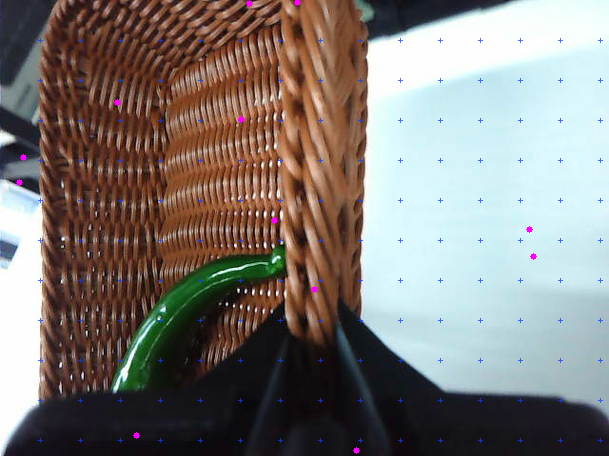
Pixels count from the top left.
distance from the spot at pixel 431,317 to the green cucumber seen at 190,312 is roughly 18.6 centimetres
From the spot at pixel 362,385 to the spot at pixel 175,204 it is 18.7 centimetres.
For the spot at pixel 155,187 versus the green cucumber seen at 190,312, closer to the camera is the green cucumber seen at 190,312.
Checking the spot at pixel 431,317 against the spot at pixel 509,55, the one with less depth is the spot at pixel 431,317.
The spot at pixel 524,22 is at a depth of 37.1 centimetres.
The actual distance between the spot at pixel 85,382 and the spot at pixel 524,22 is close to 42.1 centimetres.
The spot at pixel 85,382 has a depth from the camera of 22.0 centimetres.
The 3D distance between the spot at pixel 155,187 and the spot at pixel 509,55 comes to 30.8 centimetres.
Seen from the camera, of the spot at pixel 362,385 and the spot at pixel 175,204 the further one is the spot at pixel 175,204.
